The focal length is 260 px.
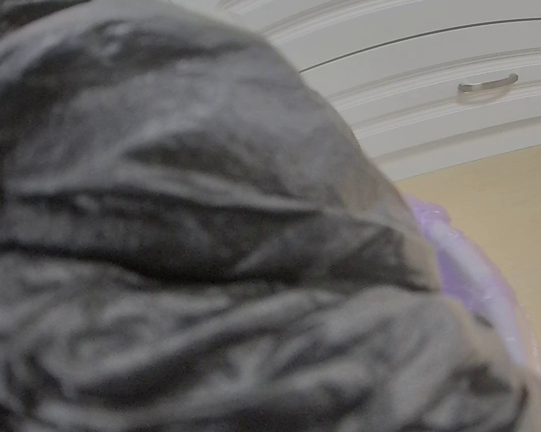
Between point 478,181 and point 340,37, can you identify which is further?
point 478,181

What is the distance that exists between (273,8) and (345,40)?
0.105 meters

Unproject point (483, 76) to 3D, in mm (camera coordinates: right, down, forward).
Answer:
(316, -226, 285)

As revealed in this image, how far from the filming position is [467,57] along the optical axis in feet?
0.896

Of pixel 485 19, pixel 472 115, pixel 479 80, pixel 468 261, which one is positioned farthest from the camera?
pixel 472 115

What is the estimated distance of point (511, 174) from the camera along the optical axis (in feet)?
1.112

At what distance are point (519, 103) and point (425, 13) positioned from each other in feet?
0.775

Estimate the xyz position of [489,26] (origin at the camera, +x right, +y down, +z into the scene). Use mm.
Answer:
(291, -280, 231)

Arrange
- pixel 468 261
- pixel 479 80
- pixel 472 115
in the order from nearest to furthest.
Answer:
pixel 468 261 < pixel 479 80 < pixel 472 115

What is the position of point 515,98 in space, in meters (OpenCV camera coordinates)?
(0.399, -0.212, 0.289)

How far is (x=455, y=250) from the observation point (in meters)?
0.105

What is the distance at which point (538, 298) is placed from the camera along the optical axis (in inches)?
8.17

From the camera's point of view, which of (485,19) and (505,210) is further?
(505,210)

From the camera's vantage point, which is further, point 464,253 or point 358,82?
point 358,82

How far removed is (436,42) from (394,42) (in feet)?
0.205

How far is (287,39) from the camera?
313mm

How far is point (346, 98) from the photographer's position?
36.2cm

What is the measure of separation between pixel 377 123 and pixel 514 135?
284 mm

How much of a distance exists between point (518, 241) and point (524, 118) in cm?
23.8

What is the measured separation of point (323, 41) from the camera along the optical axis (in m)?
0.308

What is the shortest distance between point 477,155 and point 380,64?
27.2 centimetres

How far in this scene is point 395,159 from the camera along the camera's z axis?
42.7cm

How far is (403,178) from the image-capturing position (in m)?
0.457
